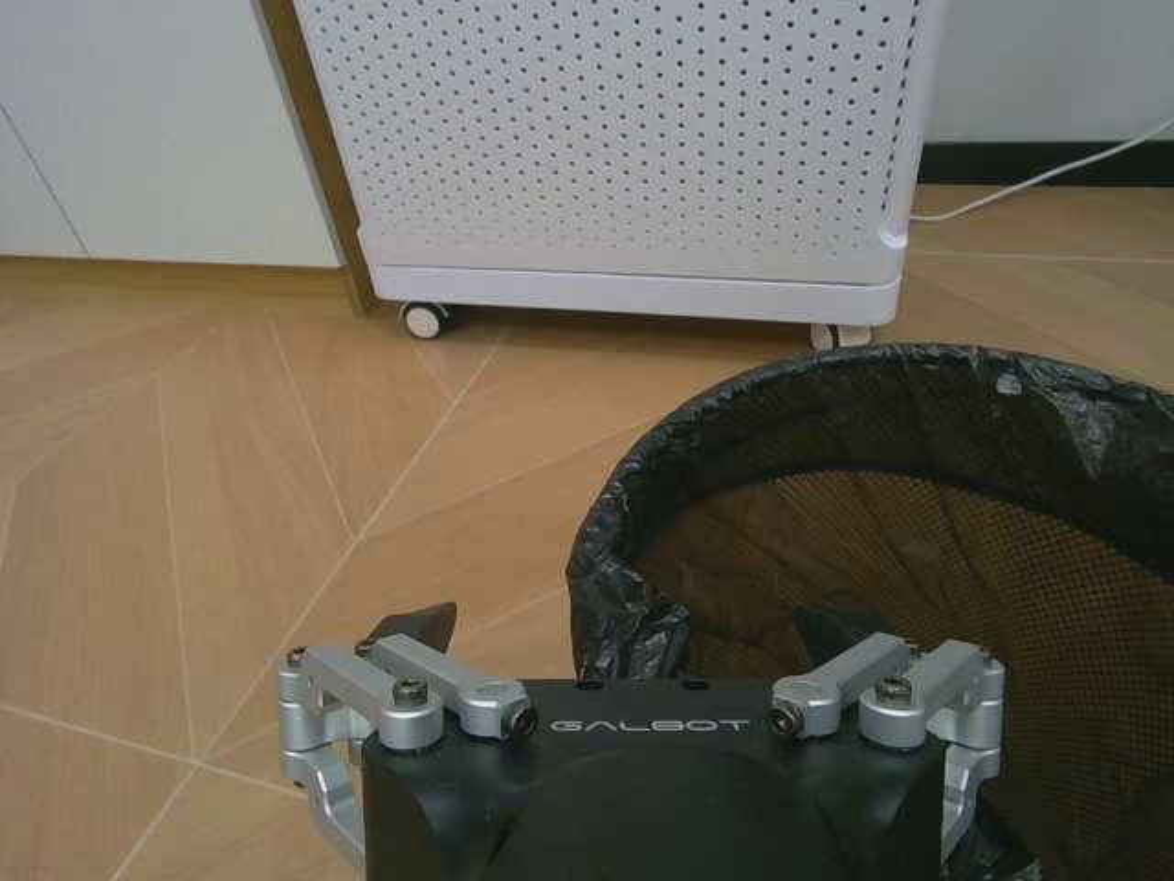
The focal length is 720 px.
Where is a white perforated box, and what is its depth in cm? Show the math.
Position in the image: (646, 155)
Edges: (345, 161), (916, 161)
Span in pixels = 916 − 345 = 571 px
Physical span ≈ 53.7 cm
Distance from the camera = focal length × physical span / span in pixels = 720 × 53.7 / 571 = 67.7 cm
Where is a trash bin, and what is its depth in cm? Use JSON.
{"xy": [927, 494], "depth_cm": 30.3}
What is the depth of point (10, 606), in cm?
58.2
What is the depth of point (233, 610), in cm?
55.9
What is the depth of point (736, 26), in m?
0.553
